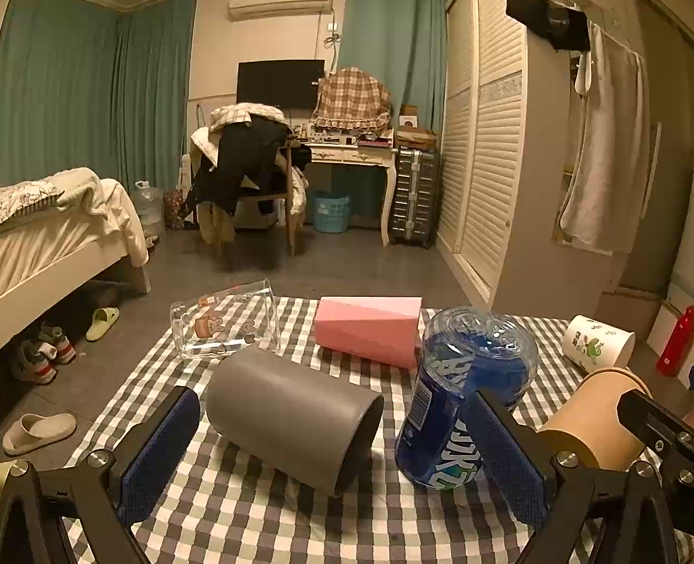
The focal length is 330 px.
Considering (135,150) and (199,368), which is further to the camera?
(135,150)

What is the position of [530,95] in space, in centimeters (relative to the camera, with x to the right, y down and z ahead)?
(69.4, -70.6, 93.4)

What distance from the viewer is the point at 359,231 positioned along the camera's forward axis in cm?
265.8

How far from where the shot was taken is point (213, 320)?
0.27 m

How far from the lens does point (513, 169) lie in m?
1.22

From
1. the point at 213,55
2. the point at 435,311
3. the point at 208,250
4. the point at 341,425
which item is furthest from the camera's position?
the point at 213,55

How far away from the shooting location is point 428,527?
15.4cm

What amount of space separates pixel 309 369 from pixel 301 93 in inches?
105.91

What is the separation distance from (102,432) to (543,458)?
0.28m

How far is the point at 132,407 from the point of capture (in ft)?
0.70

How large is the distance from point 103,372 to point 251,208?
65.24 inches

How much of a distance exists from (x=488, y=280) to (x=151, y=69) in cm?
349.4

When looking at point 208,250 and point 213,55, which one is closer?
point 208,250

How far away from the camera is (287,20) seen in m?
2.10

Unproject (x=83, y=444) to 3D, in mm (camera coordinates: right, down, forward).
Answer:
(-203, 124, 165)

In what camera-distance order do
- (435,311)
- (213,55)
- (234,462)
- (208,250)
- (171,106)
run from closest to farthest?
(234,462) < (435,311) < (208,250) < (213,55) < (171,106)

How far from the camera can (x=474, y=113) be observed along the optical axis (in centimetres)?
165.4

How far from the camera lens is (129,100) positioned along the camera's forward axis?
7.987ft

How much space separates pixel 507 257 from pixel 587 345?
100.3cm

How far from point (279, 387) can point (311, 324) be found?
0.615ft

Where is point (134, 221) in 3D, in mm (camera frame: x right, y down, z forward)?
(-968, -291, 1249)

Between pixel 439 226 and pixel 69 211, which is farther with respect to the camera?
pixel 439 226

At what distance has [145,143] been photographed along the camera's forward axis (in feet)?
8.62
